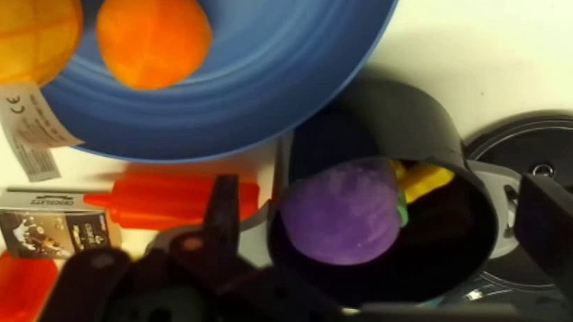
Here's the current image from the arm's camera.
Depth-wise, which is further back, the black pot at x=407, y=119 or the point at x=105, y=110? point at x=105, y=110
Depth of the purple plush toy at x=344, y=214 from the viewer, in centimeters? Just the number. 25.7
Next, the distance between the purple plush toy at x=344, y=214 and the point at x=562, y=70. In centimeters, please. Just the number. 15.9
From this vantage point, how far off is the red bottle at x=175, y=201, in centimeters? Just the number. 32.8
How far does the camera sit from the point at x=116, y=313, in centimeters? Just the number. 10.2
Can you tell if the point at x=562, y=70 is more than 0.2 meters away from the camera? yes
